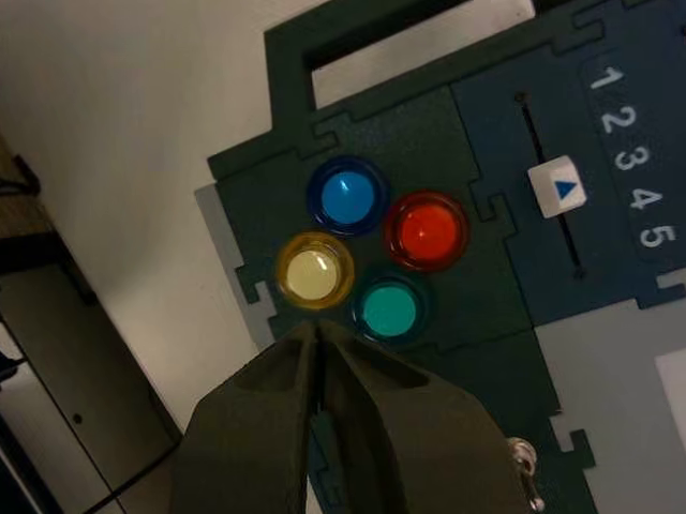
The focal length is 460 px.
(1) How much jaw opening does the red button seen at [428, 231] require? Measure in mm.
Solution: 32 mm.
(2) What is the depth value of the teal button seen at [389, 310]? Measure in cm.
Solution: 18.3 cm.
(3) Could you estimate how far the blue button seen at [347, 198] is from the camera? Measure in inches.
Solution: 7.1 in.
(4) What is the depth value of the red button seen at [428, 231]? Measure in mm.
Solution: 176 mm.
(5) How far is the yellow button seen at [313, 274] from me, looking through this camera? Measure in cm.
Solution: 19.0 cm.
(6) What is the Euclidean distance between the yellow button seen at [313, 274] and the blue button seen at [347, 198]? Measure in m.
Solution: 0.034 m.
